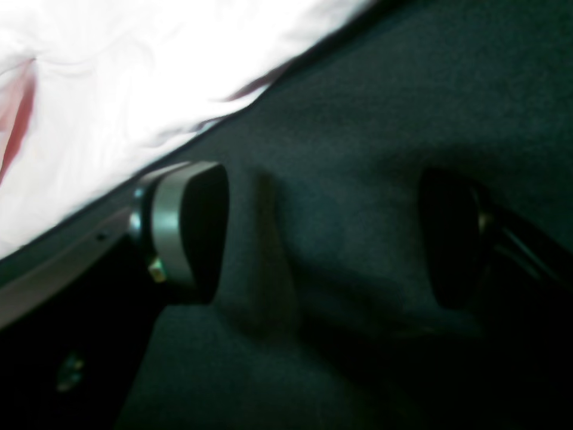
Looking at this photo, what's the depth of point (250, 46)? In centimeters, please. It's about 11.9cm away.
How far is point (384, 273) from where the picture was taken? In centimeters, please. Somewhere near 12.9cm.
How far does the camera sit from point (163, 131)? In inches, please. 6.2in from the camera.
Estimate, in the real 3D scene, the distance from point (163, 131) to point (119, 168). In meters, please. Estimated: 0.044m.
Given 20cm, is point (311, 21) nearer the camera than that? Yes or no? Yes.
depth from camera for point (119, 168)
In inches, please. 7.2in or so.
